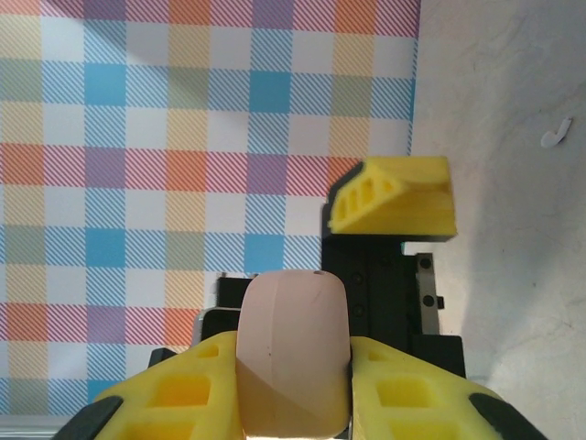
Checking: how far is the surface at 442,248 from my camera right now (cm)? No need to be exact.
It's 58 centimetres away.

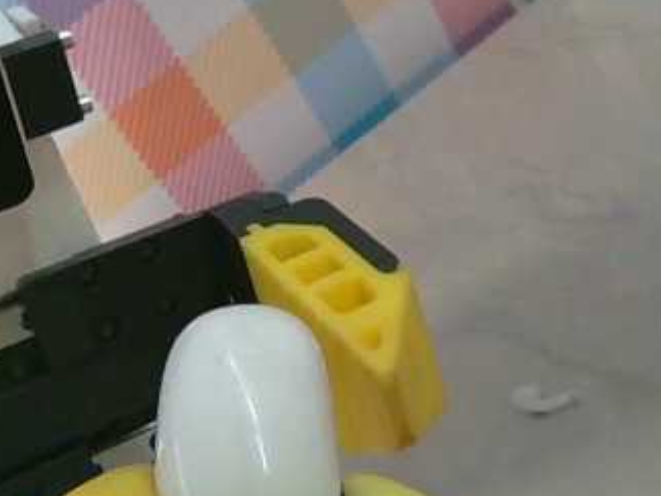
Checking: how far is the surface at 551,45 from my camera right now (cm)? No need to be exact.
It's 77 centimetres away.

